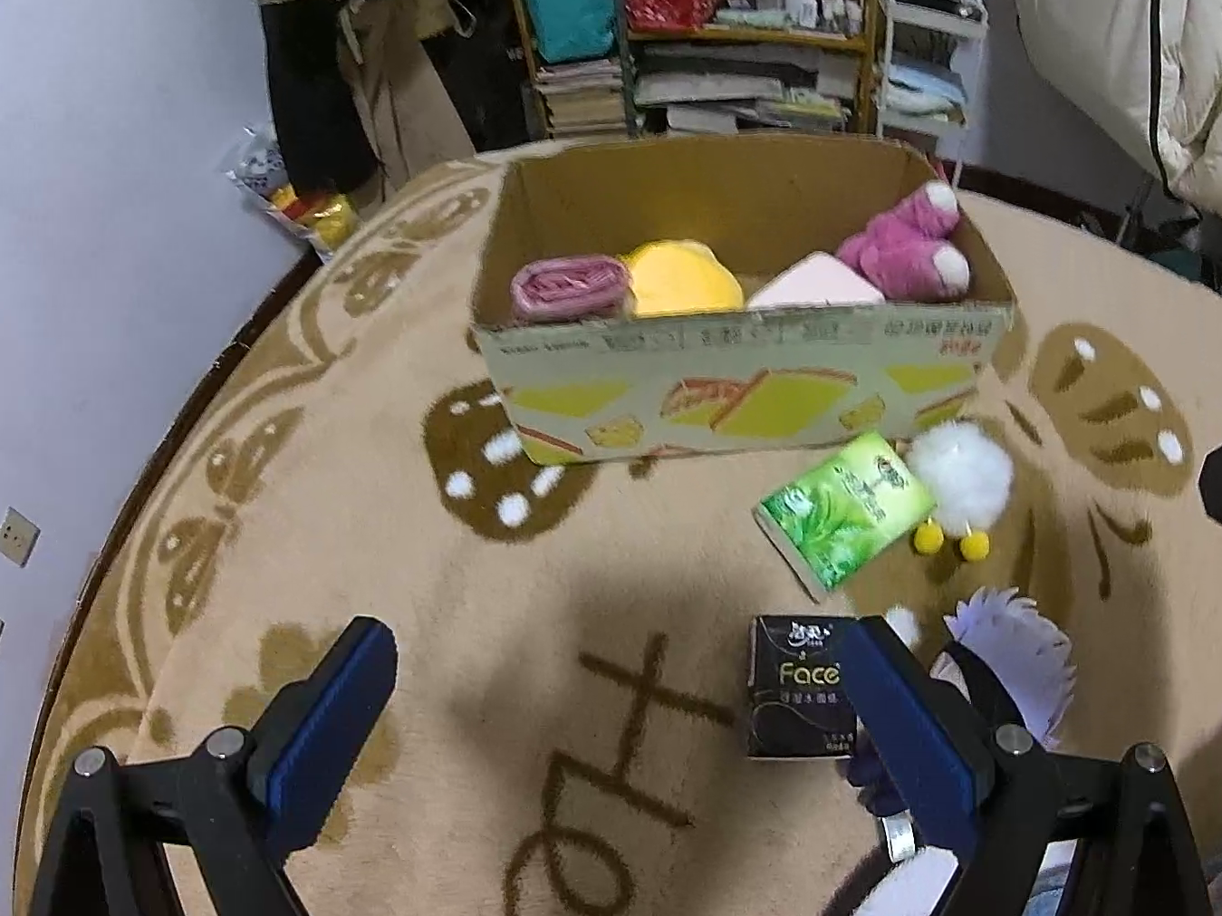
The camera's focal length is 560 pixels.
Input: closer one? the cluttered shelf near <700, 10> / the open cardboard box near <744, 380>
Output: The open cardboard box
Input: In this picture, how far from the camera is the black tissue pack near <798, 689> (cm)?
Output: 21.3 cm
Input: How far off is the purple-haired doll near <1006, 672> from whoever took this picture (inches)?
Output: 6.9 in
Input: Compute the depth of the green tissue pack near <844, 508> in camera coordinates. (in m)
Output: 0.243 m
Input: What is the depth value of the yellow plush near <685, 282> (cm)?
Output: 30.4 cm
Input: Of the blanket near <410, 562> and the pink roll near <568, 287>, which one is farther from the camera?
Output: The blanket
